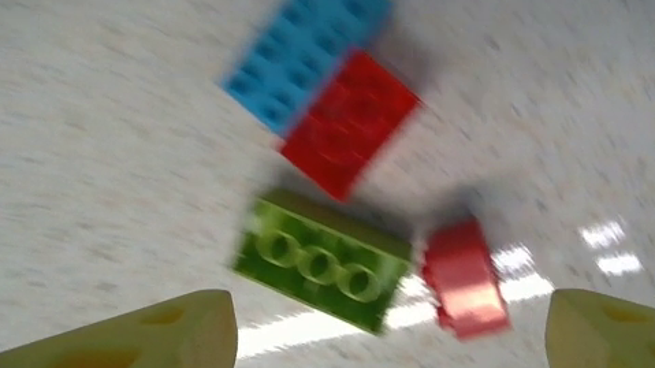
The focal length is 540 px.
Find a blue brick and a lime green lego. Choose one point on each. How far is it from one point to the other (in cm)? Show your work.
Blue brick: pixel (332, 12), depth ≈ 19.0 cm
Lime green lego: pixel (305, 249), depth ≈ 20.1 cm
Difference in the image plane ≈ 8.7 cm
Depth difference = 20.1 − 19.0 = 1.1 cm
Distance = √(difference in the image plane² + depth difference²) = √(8.7² + 1.1²) = 8.8 cm
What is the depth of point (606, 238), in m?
0.206
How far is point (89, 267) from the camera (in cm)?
23.4
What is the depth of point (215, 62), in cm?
21.8
